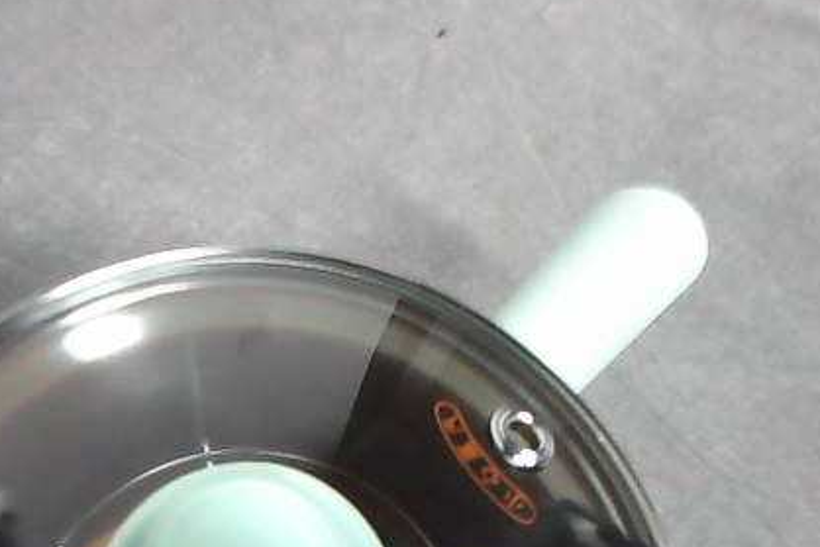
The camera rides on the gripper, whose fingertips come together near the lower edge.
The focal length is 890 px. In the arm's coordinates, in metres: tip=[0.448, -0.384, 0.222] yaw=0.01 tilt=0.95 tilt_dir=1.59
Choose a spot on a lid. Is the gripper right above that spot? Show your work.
Lid: at (279, 469)
Spot straight below the gripper: (290, 535)
Offset right in the picture ≈ -0.002 m
Offset up in the picture ≈ 0.013 m
Picture right, in the arm's axes = (cos(yaw), sin(yaw)) = (cos(0.01), sin(0.01)) = (1.000, 0.010)
Picture up, in the arm's axes = (-sin(yaw), cos(yaw)) = (-0.010, 1.000)
Move = offset right · picture right + offset up · picture up = -0.002 · (1.000, 0.010) + 0.013 · (-0.010, 1.000) = (-0.002, 0.013) m
Target = tip + move = (0.448, -0.384) + (-0.002, 0.013) = (0.446, -0.371) m
Distance to move = √((-0.002)² + 0.013²) = 0.013 m
Lined up (within 0.02 m)? 0.013 < 0.02, so yes
